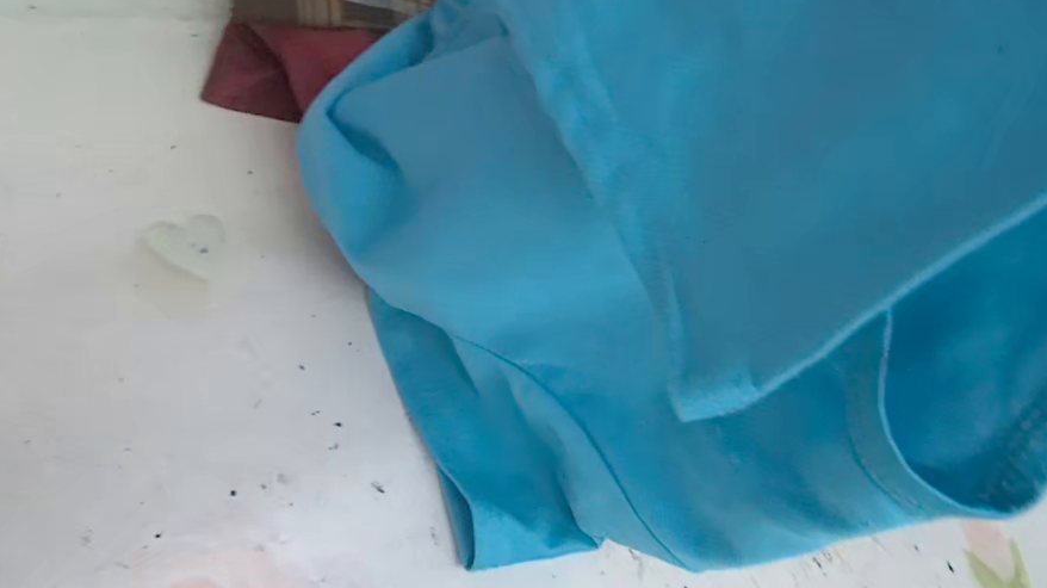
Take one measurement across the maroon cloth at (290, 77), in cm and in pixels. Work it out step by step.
Actual span ≈ 4.7 cm
Endpoints: (288, 120), (293, 26)
Span in pixels = √((293 - 288)² + (120 - 26)²) = 94 px
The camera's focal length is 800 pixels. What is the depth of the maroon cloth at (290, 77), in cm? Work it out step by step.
Distance = focal length · actual span / span in pixels = 800 · 4.7 / 94 = 40.0 cm
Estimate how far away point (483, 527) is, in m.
0.337
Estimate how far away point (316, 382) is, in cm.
34.9
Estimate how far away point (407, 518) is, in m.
0.335
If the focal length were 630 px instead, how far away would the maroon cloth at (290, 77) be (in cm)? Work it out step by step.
Distance = focal length · actual span / span in pixels = 630 · 4.7 / 94 = 31.5 cm
